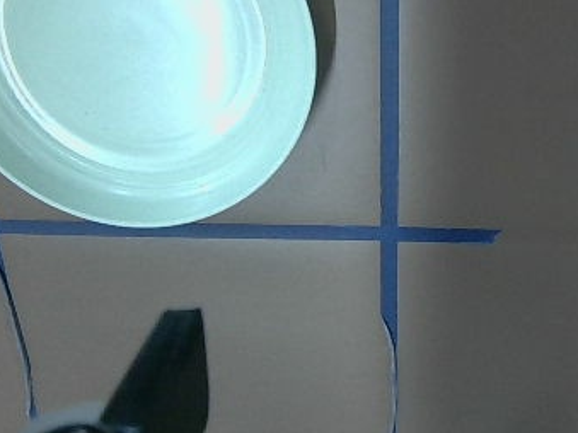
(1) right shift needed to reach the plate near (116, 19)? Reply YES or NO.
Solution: NO
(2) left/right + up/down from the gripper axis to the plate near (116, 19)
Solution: left by 15.5 cm; up by 4.4 cm
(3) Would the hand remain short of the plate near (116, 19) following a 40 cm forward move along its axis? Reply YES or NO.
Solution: NO
